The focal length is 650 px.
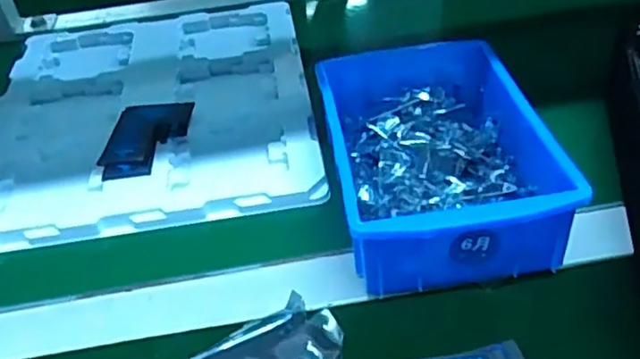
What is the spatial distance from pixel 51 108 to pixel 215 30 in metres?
0.186

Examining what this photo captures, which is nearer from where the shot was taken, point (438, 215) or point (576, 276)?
point (438, 215)

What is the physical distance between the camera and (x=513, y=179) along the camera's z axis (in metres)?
0.423

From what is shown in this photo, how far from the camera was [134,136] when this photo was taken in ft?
1.692

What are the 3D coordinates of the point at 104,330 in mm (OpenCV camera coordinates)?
(-131, 92, 394)

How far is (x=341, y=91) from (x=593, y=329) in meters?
0.242

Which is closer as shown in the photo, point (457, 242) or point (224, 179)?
point (457, 242)

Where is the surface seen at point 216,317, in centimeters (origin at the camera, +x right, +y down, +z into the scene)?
(-6.3, 8.4, 39.5)

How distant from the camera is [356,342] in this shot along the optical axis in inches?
14.55

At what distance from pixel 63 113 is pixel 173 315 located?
0.914 ft

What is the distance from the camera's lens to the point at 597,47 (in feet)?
1.975

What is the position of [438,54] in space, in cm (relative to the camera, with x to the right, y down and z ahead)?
(9.0, -9.6, 49.6)

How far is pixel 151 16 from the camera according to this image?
73.0 cm

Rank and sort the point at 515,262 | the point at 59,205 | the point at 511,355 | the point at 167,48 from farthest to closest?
the point at 167,48, the point at 59,205, the point at 515,262, the point at 511,355

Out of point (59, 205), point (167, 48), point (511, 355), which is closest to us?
point (511, 355)

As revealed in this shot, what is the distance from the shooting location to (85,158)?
1.760 feet

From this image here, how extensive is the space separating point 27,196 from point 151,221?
0.115m

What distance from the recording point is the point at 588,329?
36.1 centimetres

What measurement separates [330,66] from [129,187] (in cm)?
17.6

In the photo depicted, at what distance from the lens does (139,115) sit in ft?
1.765

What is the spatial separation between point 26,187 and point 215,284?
0.196 m

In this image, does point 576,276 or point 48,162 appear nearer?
point 576,276

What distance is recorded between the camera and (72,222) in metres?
0.457
